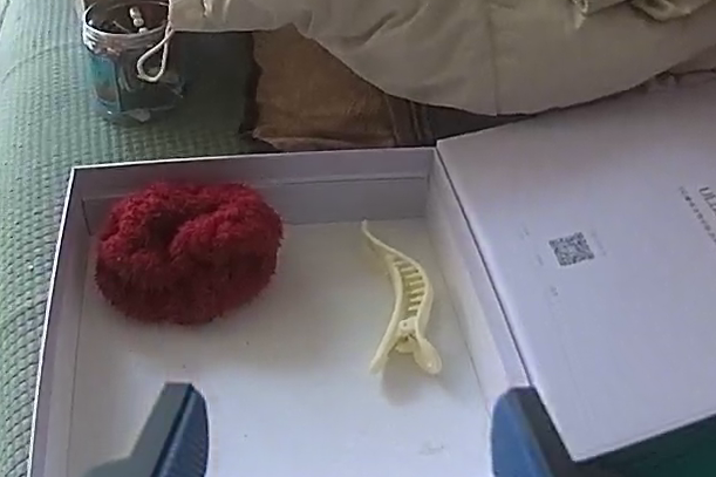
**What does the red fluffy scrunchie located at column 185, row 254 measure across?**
101 mm

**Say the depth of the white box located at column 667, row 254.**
346 mm

